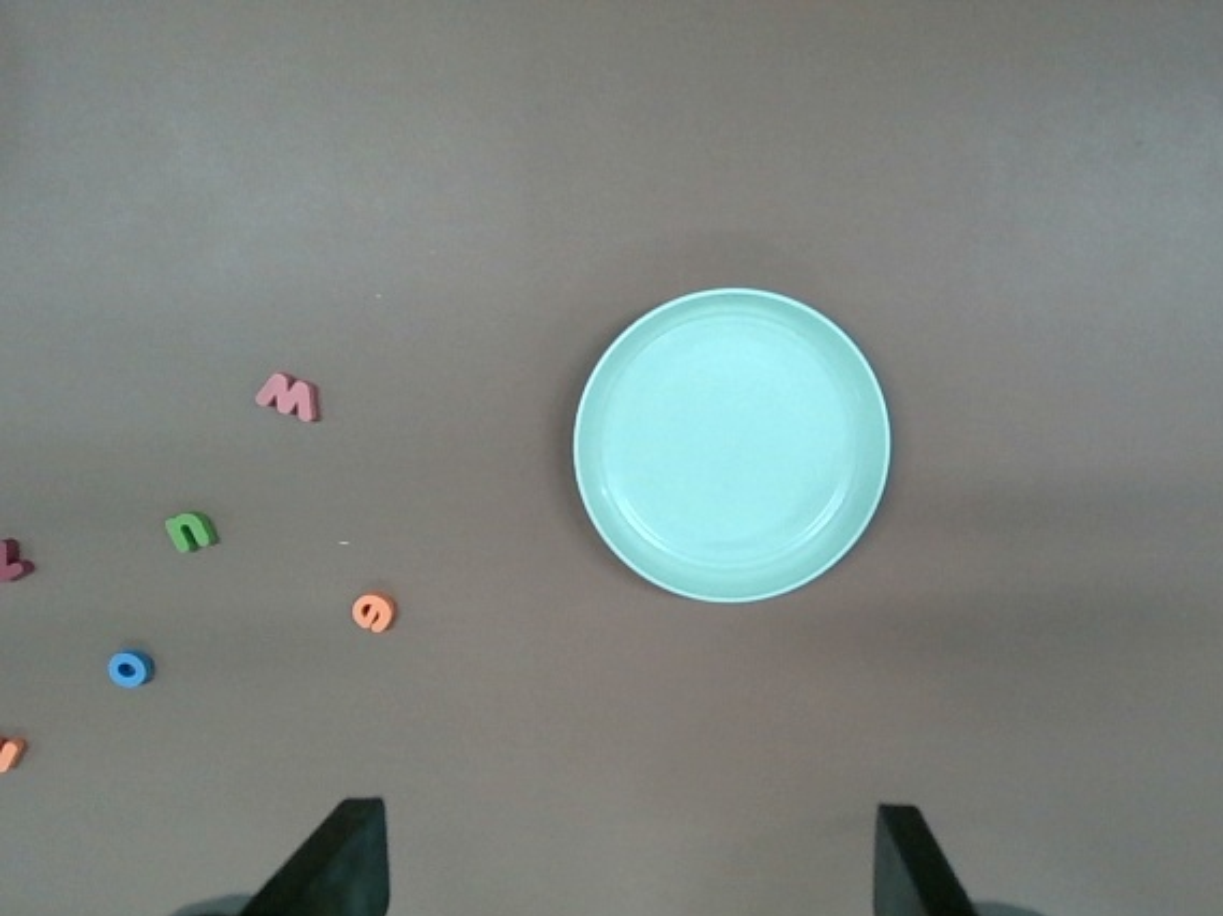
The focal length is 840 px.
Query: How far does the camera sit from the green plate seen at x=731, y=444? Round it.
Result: Approx. 54 centimeters
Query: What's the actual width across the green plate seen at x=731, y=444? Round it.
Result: Approx. 20 centimeters
